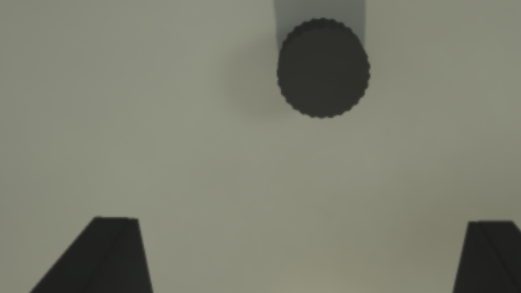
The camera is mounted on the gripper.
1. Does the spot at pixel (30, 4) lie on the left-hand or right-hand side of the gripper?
left
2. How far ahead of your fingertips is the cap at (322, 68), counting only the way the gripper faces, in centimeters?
roughly 9.0 cm
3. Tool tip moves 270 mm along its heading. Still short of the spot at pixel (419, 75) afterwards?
no
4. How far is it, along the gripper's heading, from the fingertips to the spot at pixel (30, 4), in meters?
roughly 0.108 m
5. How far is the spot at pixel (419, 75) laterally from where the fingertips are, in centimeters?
4.8 cm to the right
